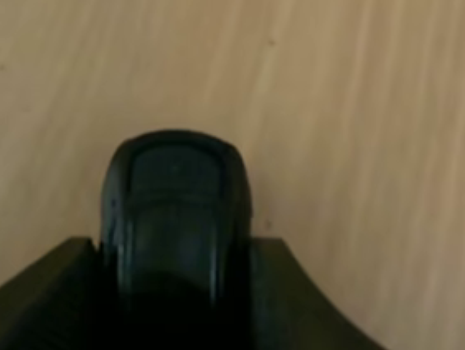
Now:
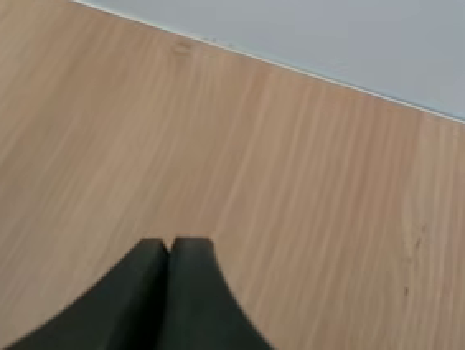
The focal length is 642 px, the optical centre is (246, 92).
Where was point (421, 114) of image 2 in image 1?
out of view
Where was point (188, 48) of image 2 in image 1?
out of view
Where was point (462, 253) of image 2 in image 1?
out of view
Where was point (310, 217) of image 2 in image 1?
[395, 230]
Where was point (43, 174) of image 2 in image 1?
out of view
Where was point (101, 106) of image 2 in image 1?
out of view
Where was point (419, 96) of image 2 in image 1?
out of view
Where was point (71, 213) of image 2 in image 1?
out of view
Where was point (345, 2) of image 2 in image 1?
out of view
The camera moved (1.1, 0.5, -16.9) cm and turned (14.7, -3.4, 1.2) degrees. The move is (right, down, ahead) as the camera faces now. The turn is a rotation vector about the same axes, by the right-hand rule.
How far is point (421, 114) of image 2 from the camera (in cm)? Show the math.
Match in image 1: out of view, so can't triangulate
Depth by eye ≈ 32.7 cm
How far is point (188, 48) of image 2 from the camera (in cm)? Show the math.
Match in image 1: out of view, so can't triangulate
Depth by eye ≈ 34.4 cm
